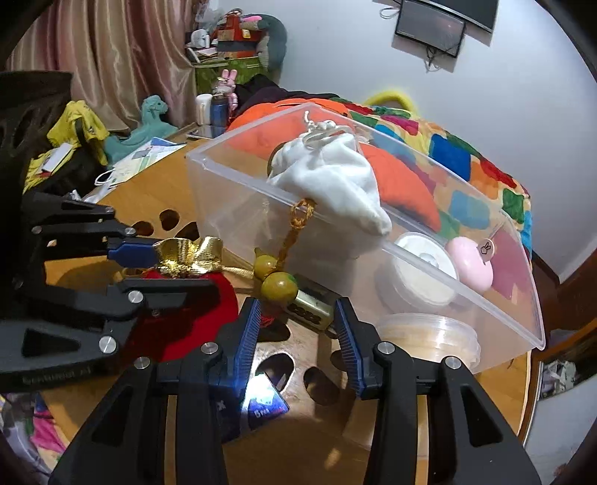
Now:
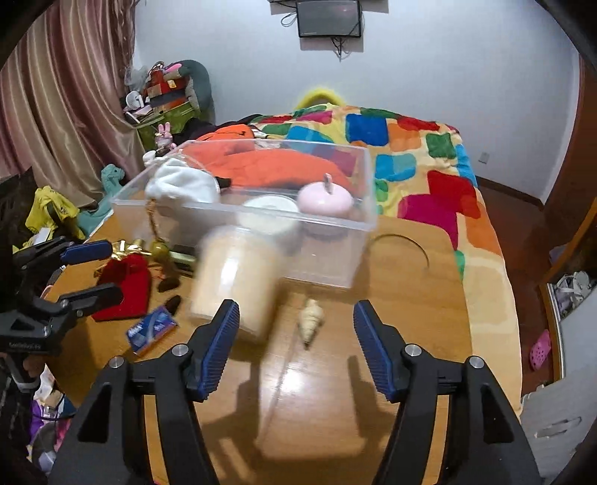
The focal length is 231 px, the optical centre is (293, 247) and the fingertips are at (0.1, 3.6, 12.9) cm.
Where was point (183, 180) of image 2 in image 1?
[365, 186]
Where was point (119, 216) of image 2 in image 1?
[199, 187]
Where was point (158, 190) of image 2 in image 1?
[340, 192]
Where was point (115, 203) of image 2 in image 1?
[200, 164]
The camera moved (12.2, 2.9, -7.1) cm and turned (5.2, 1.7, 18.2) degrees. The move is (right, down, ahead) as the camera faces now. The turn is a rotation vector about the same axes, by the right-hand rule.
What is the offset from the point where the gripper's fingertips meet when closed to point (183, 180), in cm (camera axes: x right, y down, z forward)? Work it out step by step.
Same point in image 1: (365, 186)
Lens distortion: too large to triangulate
Estimated depth ≈ 18.2 cm
Right of the camera ≈ -9.8 cm
Down from the camera ≈ -5.9 cm
Offset = (right, down, depth) - fingertips = (-9.8, -5.9, 18.2) - (0.1, 3.6, 12.9) = (-9.9, -9.5, 5.3) cm
Is that point where the fingertips would close? no
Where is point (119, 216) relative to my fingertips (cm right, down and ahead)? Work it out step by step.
Same point in image 1: (199, 187)
Lens distortion: too large to triangulate
Estimated depth ≈ 19.6 cm
Right of the camera ≈ -18.9 cm
Down from the camera ≈ -3.4 cm
Offset = (right, down, depth) - fingertips = (-18.9, -3.4, 19.6) - (0.1, 3.6, 12.9) = (-19.0, -7.0, 6.7) cm
Is that point where the fingertips would close? no
